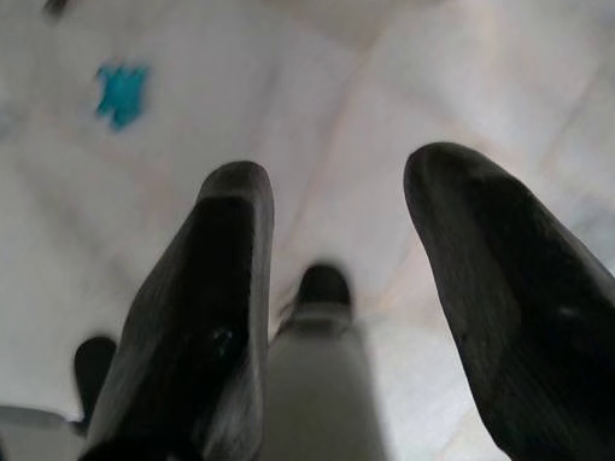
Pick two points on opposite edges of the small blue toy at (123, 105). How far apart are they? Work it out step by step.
Actual span ~ 9.1 cm
Edge pixels: (123, 64), (123, 128)
Span in the image = 128 - 64 = 64 px
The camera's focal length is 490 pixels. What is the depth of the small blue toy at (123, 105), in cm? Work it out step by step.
Depth = focal length * actual span / span in the image = 490 * 9.1 / 64 = 69.7 cm
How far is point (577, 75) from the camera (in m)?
0.656
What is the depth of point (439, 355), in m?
0.618
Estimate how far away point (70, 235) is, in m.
0.666
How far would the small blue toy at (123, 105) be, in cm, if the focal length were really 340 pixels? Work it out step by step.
Depth = focal length * actual span / span in the image = 340 * 9.1 / 64 = 48.3 cm
